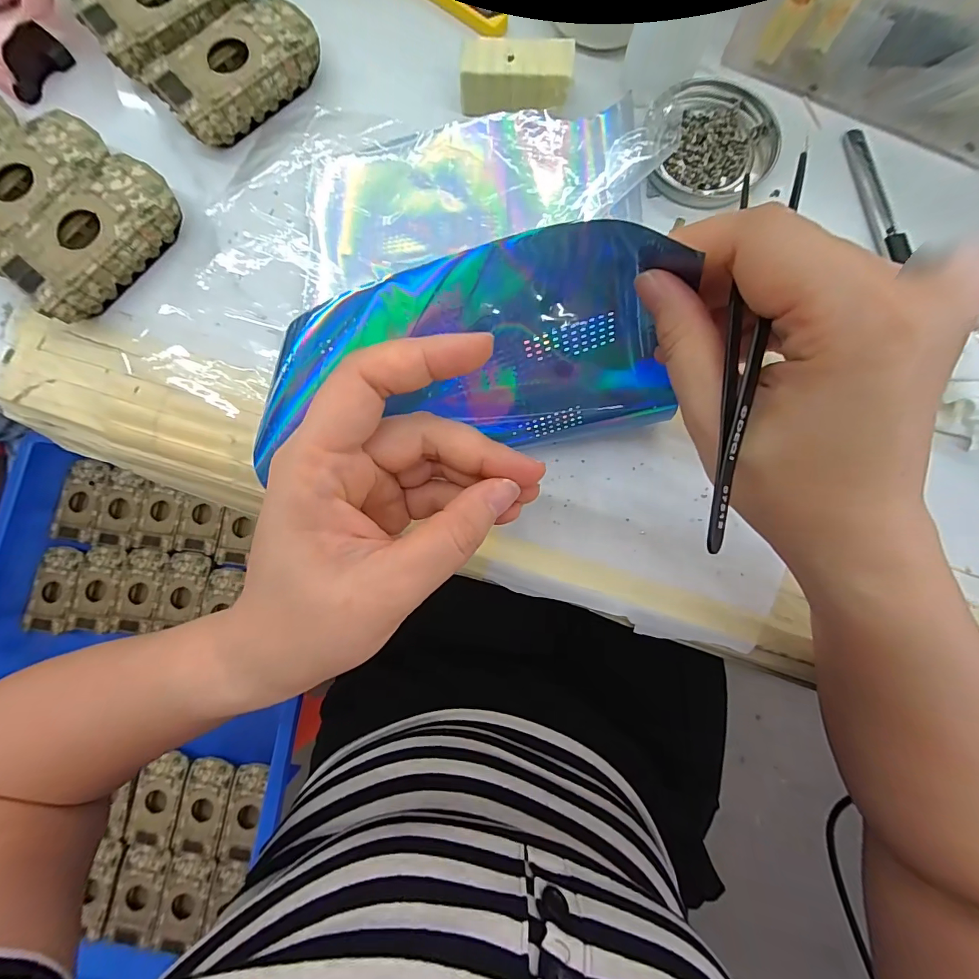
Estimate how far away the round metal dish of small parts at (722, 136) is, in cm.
25.7
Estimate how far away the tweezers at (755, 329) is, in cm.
13.1
